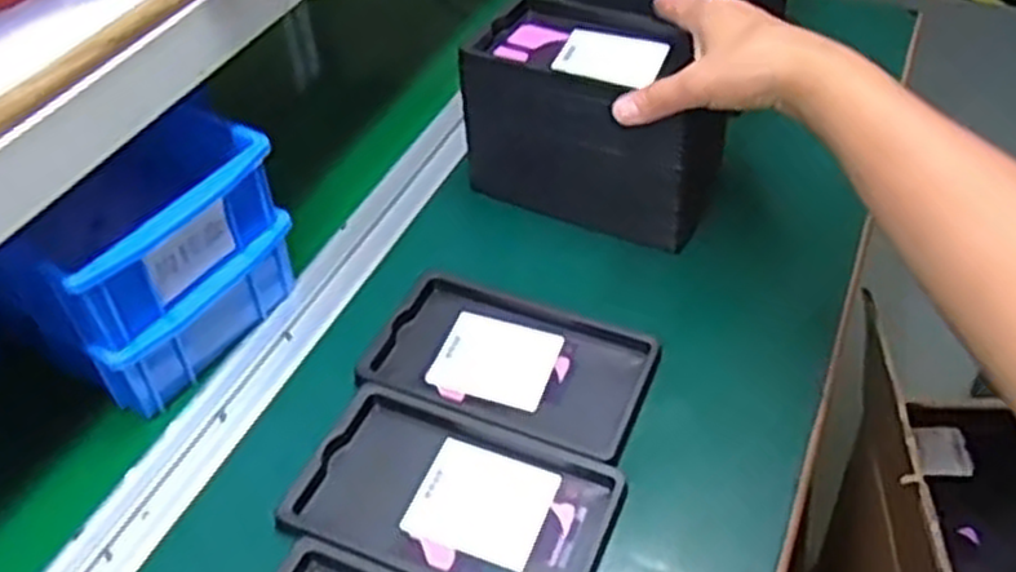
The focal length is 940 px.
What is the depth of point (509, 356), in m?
0.555
